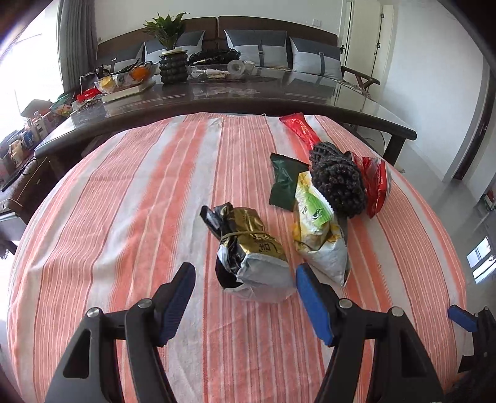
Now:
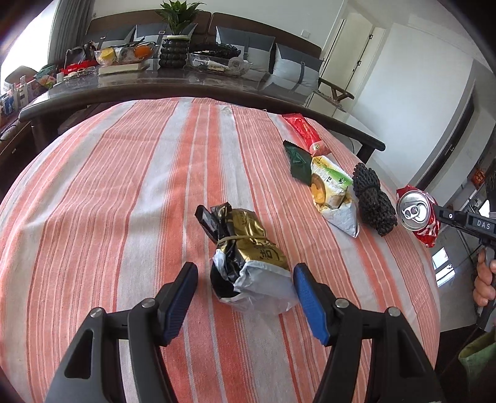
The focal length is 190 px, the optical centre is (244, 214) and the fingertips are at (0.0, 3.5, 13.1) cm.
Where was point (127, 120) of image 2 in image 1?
[114, 157]
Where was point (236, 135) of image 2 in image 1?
[216, 156]
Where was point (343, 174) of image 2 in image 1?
[322, 201]
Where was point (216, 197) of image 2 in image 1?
[168, 243]
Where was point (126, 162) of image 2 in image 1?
[102, 206]
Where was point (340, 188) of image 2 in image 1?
[315, 226]
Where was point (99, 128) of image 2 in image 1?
[87, 171]
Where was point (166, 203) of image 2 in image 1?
[122, 253]
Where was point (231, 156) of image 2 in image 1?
[200, 187]
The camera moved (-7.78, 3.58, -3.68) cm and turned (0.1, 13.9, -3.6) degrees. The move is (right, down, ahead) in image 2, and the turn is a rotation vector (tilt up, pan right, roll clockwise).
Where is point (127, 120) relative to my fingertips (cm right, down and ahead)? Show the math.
In image 1: (114, 157)
Lens distortion: too large to triangulate
Depth by eye ~ 22.2 cm
Right of the camera ~ -17.6 cm
Down from the camera ~ -14.1 cm
Offset = (right, down, depth) - fingertips = (-17.6, -14.1, 22.2) - (0.0, 3.5, 13.1) = (-17.6, -17.6, 9.1) cm
Is that point where the fingertips would close? no
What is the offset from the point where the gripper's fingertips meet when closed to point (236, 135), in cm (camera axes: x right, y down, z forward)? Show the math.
In image 1: (216, 156)
Lens distortion: small
With the camera's turn undone = (216, 156) rotated by (-0.1, -13.9, 3.6) degrees = (170, 149)
Shift in x = 170 - 236 = -66 px
Pixels from centre = 170 - 244 = -74 px
Depth = (focal length * move right - pixels from centre * move ahead) / shift = (190 * (-7.78) - (-74) * (-3.68)) / (-66) = (-1478.2 - 272.32) / (-66) = -1750.52 / (-66) = 26.5 cm
Right of the camera ~ -1.2 cm
Down from the camera ~ -11.7 cm
Offset = (right, down, depth) - fingertips = (-1.2, -11.7, 26.5) - (0.0, 3.5, 13.1) = (-1.2, -15.2, 13.4) cm
Is that point where the fingertips would close? no
